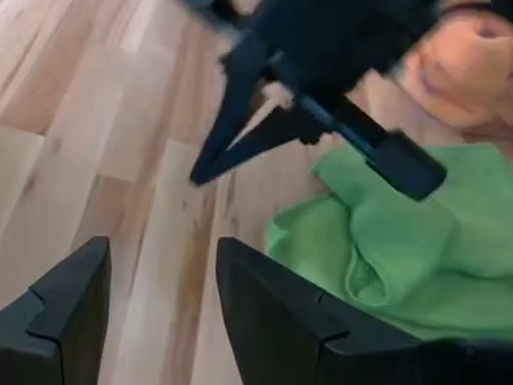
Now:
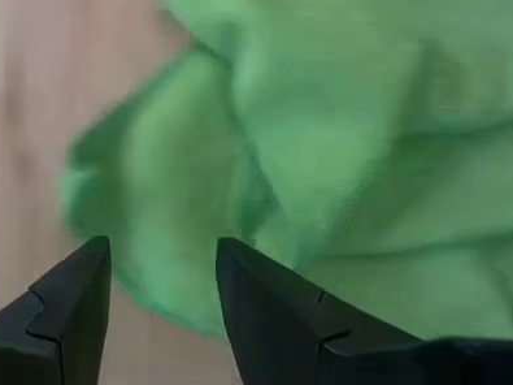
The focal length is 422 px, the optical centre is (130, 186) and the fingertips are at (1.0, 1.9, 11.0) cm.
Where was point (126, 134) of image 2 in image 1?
[295, 223]
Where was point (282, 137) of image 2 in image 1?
[379, 246]
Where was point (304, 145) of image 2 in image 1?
[392, 252]
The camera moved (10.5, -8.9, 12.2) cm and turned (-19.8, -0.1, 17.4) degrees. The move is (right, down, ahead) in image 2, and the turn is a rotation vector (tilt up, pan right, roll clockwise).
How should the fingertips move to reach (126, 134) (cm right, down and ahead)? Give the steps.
Match in image 1: (295, 223)
Lens distortion: small
With the camera's turn undone = (295, 223) rotated by (19.8, 0.1, -17.4) degrees = (285, 22)
Shift in x = 285 − 126 = 159 px
Pixels from centre = 285 − 130 = 155 px
Depth = (focal length × move right − pixels from centre × move ahead) ÷ shift = (422 × 10.5 − 155 × 12.2) ÷ 159 = (4431 − 1891) ÷ 159 = 2540 ÷ 159 = 16.0 cm
Right of the camera = (x − centre x) × depth ÷ focal length = (126 − 130) × 16.0 ÷ 422 = -0.2 cm
Down from the camera = (y − centre y) × depth ÷ focal length = (134 − 186) × 16.0 ÷ 422 = -2.0 cm
Offset = (right, down, depth) − fingertips = (-0.2, -2.0, 16.0) − (1.0, 1.9, 11.0) = (-1.2, -3.9, 5.0) cm
Is that point where the fingertips would close? no
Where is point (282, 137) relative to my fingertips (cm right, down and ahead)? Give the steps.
Match in image 1: (379, 246)
Lens distortion: small
With the camera's turn undone = (379, 246) rotated by (19.8, 0.1, -17.4) degrees = (375, 19)
Shift in y = 19 − 137 = -118 px
Pixels from centre = 19 − 186 = -167 px
Depth = (focal length × move down − pixels from centre × move ahead) ÷ shift = (422 × (-8.9) − (-167) × 12.2) ÷ (-118) = (-3755.8 − (-2037.4)) ÷ (-118) = -1718.4 ÷ (-118) = 14.6 cm
Right of the camera = (x − centre x) × depth ÷ focal length = (282 − 130) × 14.6 ÷ 422 = 5.3 cm
Down from the camera = (y − centre y) × depth ÷ focal length = (137 − 186) × 14.6 ÷ 422 = -1.7 cm
Offset = (right, down, depth) − fingertips = (5.3, -1.7, 14.6) − (1.0, 1.9, 11.0) = (4.3, -3.6, 3.6) cm
Is that point where the fingertips would close? no
